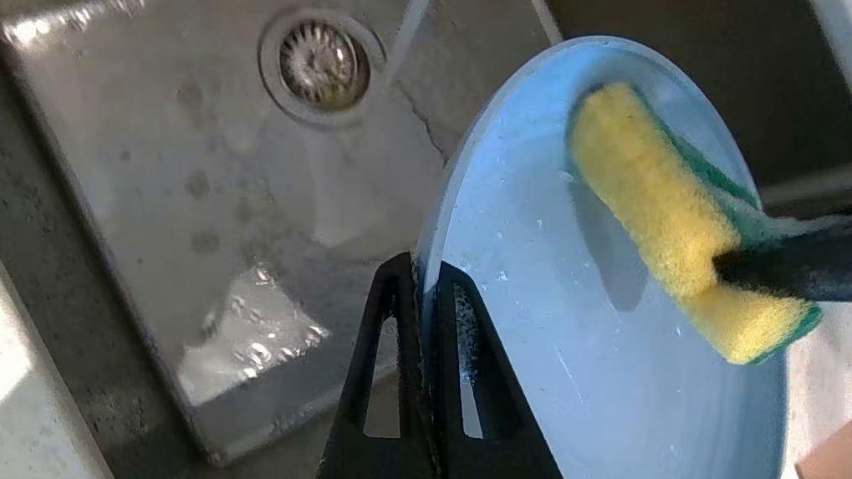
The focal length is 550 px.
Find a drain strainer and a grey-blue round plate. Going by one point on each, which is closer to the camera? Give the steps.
Drain strainer: pixel (319, 50), depth ~ 47.5 cm
Grey-blue round plate: pixel (661, 420), depth ~ 20.3 cm
Comparison: 20.3 < 47.5
Closer to the camera: grey-blue round plate
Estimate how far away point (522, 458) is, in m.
0.083
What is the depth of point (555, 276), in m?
0.179
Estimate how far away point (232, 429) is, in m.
0.410
